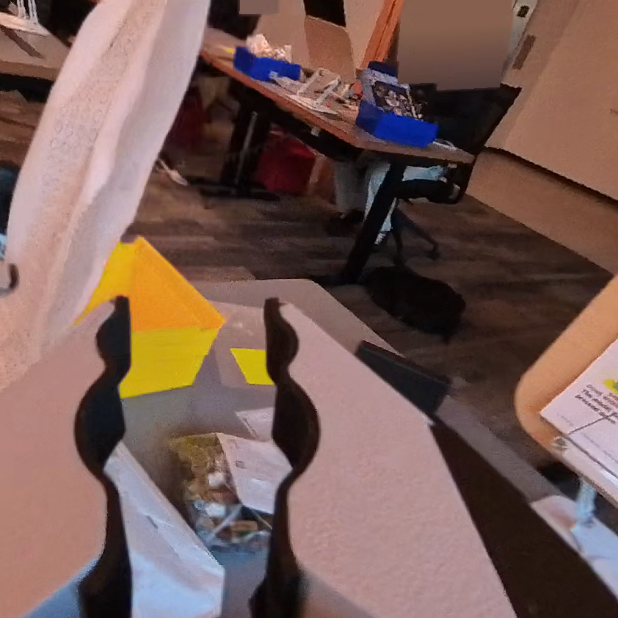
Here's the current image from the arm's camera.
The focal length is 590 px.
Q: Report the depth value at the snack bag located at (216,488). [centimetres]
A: Around 53.0 centimetres.
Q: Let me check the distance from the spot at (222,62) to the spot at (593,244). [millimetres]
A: About 3773 millimetres.
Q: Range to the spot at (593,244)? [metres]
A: Around 5.522 metres.
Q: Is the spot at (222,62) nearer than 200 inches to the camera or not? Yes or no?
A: yes
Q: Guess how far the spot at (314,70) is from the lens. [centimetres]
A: 294.6 centimetres.
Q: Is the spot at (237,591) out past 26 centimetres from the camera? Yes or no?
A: yes
